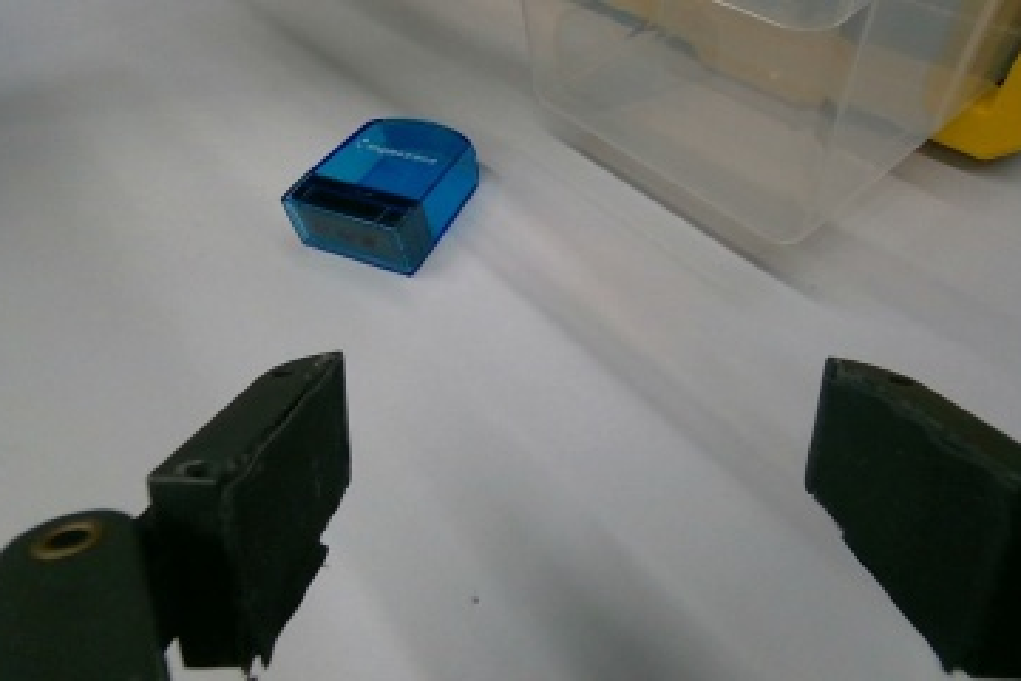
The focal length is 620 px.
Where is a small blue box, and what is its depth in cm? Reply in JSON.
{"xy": [375, 202], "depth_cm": 20.8}
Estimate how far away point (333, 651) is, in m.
0.143
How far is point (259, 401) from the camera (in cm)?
7.4
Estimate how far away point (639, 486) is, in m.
0.157
